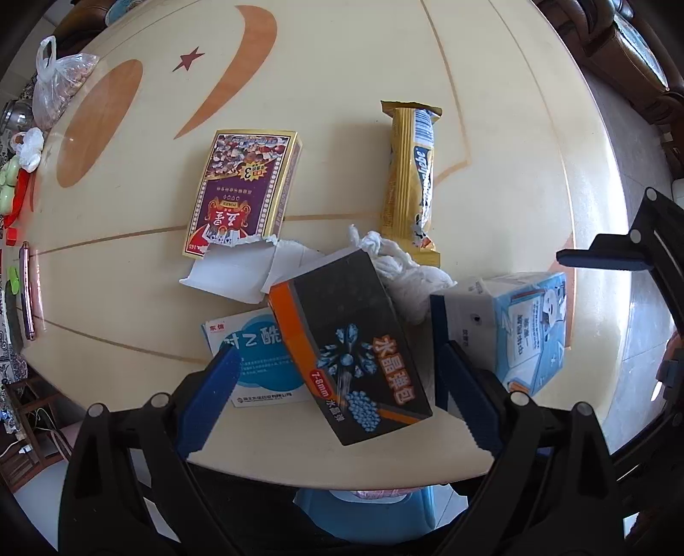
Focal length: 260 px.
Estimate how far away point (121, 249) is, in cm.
17.4
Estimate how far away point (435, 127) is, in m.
0.158
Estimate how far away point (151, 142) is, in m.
0.171
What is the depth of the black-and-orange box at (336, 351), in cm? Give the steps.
True size ≈ 5.1 cm
Opposite edges: (297, 367), (401, 327)
Size in the image = √((401 - 297)² + (367 - 327)²) = 111 px
Depth = focal length · true size / size in the image = 260 · 5.1 / 111 = 11.9 cm
